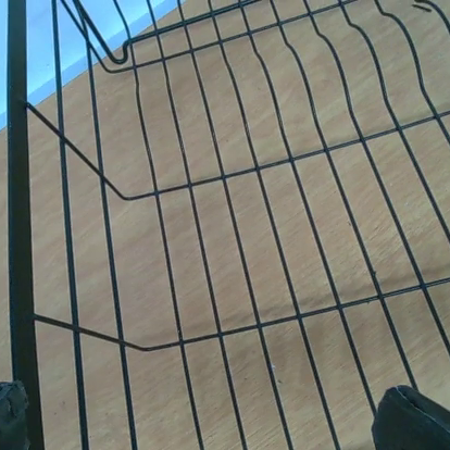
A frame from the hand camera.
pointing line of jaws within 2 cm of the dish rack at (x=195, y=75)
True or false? false
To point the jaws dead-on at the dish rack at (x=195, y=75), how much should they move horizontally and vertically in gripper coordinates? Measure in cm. left: 0.9, up: 5.2
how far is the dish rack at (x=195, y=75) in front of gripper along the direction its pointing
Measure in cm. 35.2
